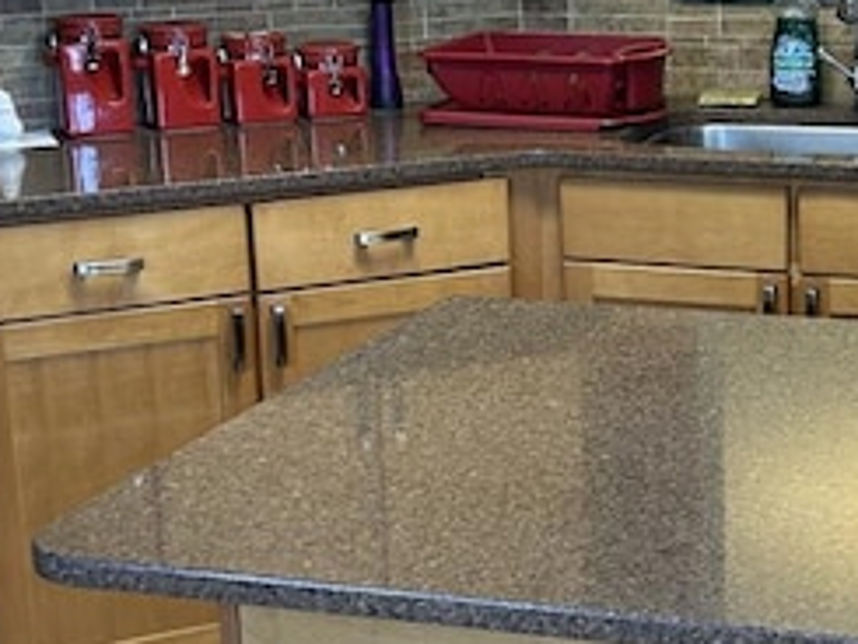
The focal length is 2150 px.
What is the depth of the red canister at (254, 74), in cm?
403.1
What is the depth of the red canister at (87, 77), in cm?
390.2
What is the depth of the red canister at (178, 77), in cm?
396.1
